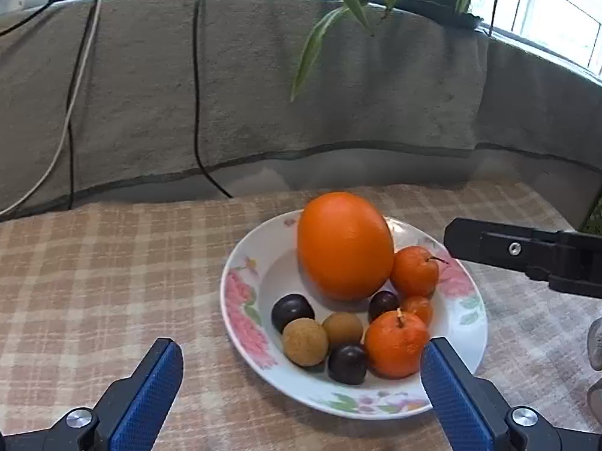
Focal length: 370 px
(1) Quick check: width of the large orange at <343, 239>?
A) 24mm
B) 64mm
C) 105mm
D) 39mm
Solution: B)
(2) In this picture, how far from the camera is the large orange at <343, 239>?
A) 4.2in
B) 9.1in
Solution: B)
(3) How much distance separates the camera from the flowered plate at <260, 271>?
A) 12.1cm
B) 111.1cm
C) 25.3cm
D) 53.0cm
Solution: C)
